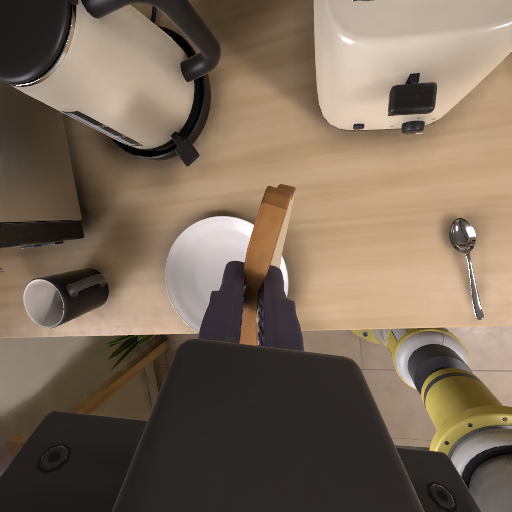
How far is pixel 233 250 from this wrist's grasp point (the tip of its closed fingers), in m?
0.284

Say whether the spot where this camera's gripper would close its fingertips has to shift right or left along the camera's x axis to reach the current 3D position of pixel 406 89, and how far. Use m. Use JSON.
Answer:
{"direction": "right", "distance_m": 0.120}

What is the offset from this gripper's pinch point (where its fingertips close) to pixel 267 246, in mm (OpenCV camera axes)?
(7, -16, -27)

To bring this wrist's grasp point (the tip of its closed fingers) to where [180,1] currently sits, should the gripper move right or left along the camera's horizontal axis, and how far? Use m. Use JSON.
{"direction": "left", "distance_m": 0.064}

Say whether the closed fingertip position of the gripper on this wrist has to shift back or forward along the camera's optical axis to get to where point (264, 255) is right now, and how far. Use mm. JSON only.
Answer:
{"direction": "back", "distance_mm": 27}

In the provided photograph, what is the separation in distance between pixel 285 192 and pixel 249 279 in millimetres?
47

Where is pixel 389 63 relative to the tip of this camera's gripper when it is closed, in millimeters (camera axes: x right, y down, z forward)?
(102, -157, 51)

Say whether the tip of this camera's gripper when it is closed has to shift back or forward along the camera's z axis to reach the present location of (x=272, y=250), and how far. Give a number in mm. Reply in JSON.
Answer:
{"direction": "back", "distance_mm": 27}

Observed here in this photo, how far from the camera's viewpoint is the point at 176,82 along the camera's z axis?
362mm

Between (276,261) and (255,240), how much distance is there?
0.076 meters

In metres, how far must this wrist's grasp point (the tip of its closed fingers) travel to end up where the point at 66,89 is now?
0.261

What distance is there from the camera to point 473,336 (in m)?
1.177

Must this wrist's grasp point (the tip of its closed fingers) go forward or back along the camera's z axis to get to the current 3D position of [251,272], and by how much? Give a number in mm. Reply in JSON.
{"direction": "back", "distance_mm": 26}

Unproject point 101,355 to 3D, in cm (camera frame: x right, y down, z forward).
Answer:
(-66.7, 43.0, 125.7)

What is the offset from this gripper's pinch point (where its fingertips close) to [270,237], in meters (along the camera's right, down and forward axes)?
(0.009, -0.021, -0.028)

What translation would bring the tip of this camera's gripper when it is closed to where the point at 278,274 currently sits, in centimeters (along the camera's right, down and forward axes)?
(1.4, -0.2, -1.4)

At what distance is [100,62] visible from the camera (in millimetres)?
269

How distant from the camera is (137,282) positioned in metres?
0.508

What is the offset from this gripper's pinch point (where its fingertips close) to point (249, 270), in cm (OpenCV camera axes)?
(-0.1, -0.5, -2.6)

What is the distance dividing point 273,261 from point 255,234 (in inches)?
2.36
